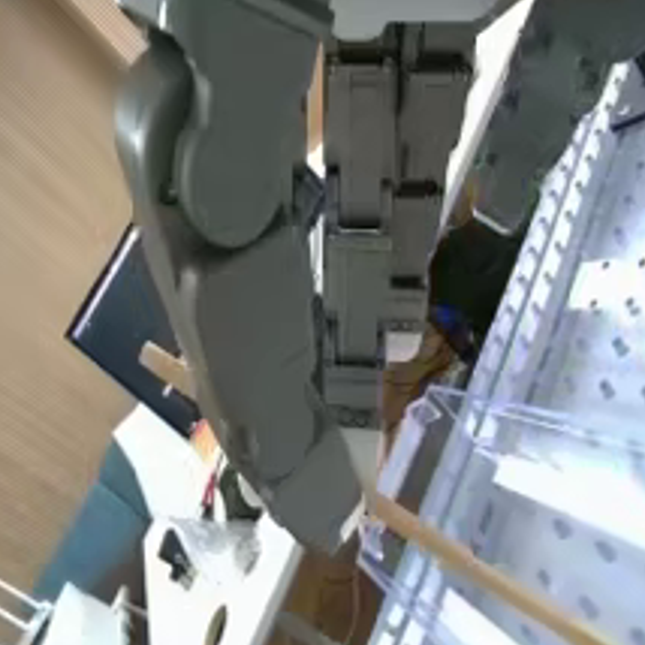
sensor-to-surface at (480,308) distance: 961 mm.
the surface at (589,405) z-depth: 256 mm.
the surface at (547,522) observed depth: 251 mm.
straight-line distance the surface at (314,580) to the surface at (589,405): 1636 mm.
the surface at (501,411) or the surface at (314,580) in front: The surface at (501,411).
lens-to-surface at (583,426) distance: 247 mm.
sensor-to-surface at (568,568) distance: 233 mm.
